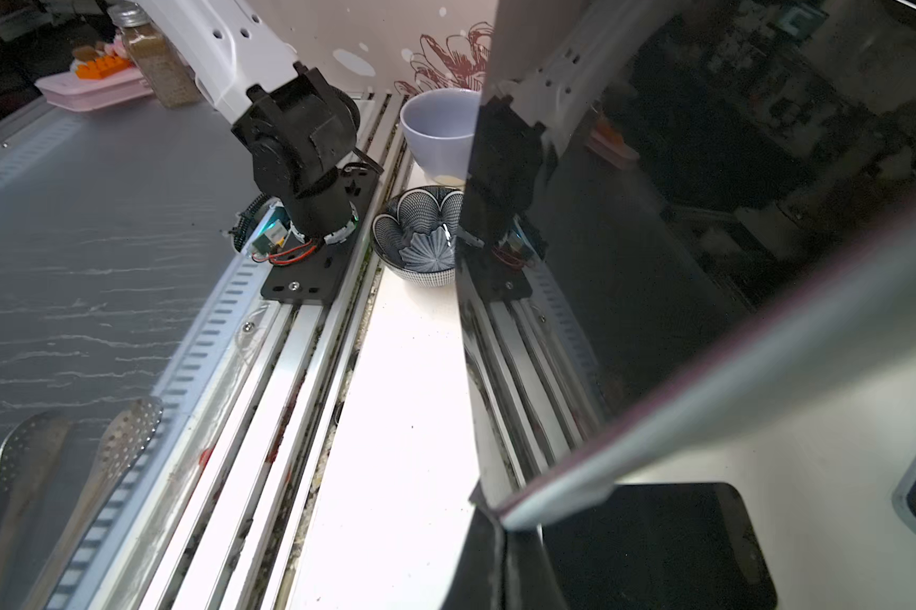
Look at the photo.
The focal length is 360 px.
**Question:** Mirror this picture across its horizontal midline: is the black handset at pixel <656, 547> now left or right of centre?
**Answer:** right

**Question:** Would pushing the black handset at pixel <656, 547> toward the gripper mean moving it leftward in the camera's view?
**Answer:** yes

